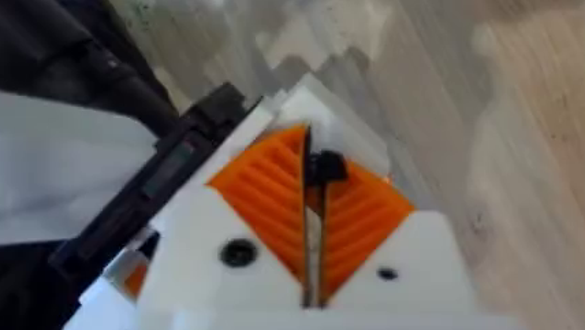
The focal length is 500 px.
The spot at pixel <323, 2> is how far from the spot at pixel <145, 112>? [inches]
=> 7.4in
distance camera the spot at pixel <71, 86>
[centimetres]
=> 20.9cm
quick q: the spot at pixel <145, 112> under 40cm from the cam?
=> Yes
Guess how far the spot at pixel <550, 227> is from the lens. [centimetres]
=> 37.8cm
